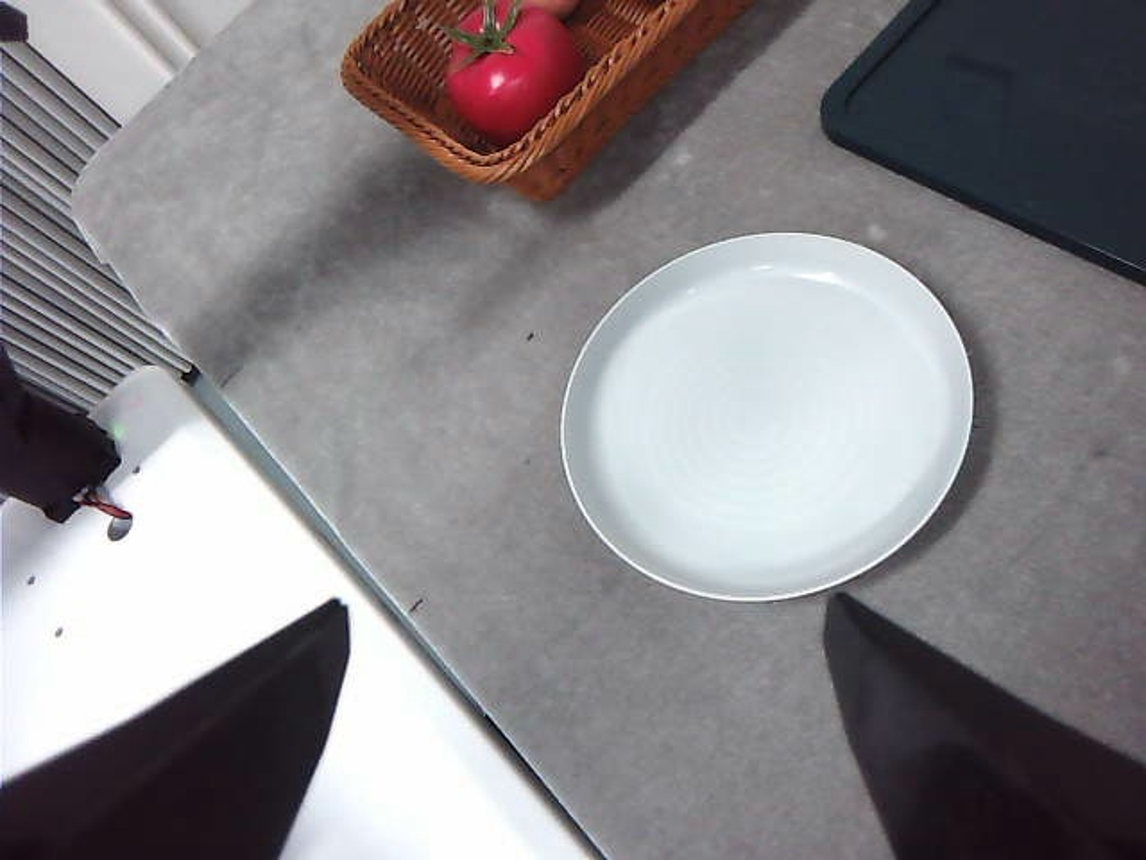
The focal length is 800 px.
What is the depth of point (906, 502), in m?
0.338
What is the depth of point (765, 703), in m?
0.332
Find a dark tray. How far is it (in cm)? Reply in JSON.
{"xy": [1005, 103], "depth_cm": 40.2}
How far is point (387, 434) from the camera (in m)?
0.462
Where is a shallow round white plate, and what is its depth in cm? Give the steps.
Location: (765, 416)
Edges: (563, 416), (971, 416)
Size in pixels = 971 − 563 = 408 px
Physical size ≈ 18.4 cm
Distance = focal length × physical size / size in pixels = 800 × 18.4 / 408 = 36.1 cm
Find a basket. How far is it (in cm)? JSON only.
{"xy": [634, 43], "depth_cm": 43.2}
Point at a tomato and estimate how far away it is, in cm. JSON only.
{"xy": [514, 61], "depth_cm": 44.8}
